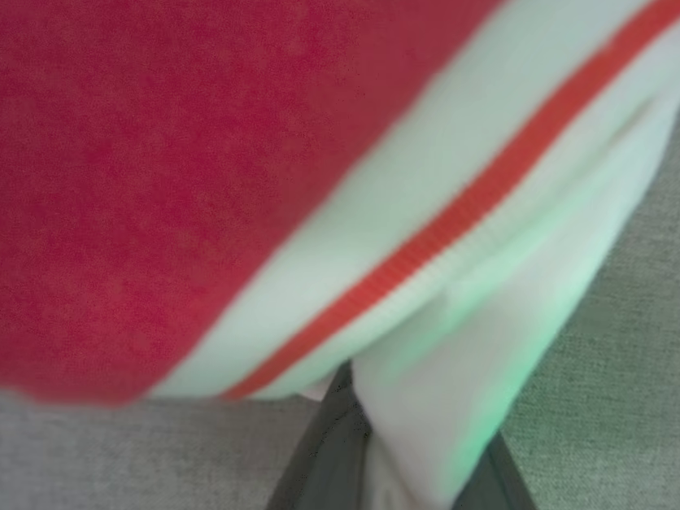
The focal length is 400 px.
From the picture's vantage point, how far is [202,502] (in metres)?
0.091

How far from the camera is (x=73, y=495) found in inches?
3.60

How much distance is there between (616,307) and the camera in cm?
8.9

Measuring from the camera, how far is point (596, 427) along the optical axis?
0.091 metres

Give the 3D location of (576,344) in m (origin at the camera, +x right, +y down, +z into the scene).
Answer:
(0.057, 0.022, 0.089)

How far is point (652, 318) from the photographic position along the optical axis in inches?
3.52

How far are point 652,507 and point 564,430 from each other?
0.120 ft

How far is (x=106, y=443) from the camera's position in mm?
90

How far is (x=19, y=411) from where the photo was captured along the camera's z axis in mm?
90

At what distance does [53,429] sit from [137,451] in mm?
18

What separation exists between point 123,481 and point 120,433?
0.011 m

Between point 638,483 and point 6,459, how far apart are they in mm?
149

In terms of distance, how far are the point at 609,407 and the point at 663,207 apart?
5.2cm

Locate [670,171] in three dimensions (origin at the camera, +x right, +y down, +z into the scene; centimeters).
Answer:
(8.2, -2.1, 8.8)

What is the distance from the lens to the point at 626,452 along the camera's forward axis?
0.091 metres

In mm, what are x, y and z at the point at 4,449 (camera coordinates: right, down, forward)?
(-71, 41, 91)

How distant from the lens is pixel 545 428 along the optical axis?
90mm
